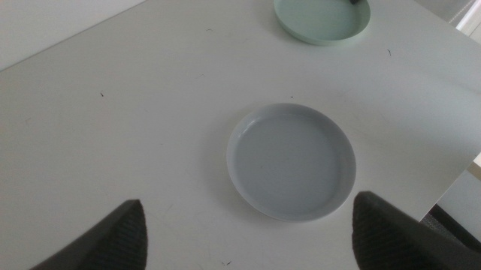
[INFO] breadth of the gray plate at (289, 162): 18 cm.
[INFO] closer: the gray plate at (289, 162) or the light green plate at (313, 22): The gray plate.
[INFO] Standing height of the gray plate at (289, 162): 2 cm.
